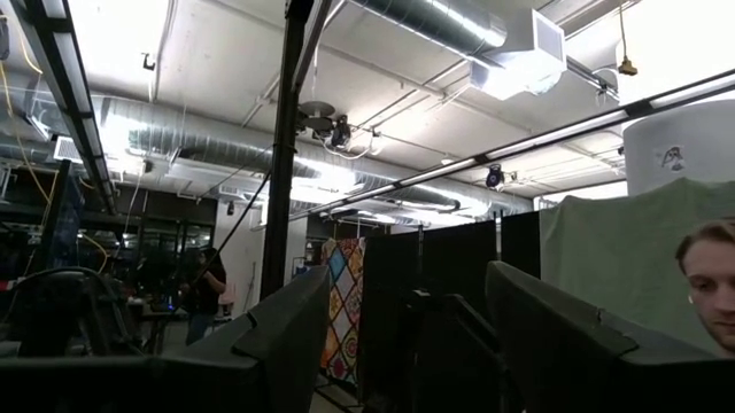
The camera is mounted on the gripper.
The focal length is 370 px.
**Estimate the real-world distance between the point at (617,212) and the point at (107,59). Reply in plain English.**
The distance is about 3.96 m.

**Estimate the real-world distance between the point at (366,127) and the point at (87,155). Reply in plain English.**
The distance is about 2.71 m.

**Estimate the real-world distance between the point at (298,294) and the point at (555,240). Reply in plain English.**
The distance is about 2.25 m.

**Is the point at (107,59) in front of the point at (456,134), as seen from the camera?**
yes

**Which of the point at (366,127) and the point at (555,240) is at the greater distance from the camera? Reply in plain English.**
The point at (366,127) is further away.

**Estimate the camera's range to the point at (87,155). Reply in plain English.**
Roughly 3.39 m from the viewpoint.

**Range to the point at (298,294)? Reply in plain English.**
0.08 m, roughly.

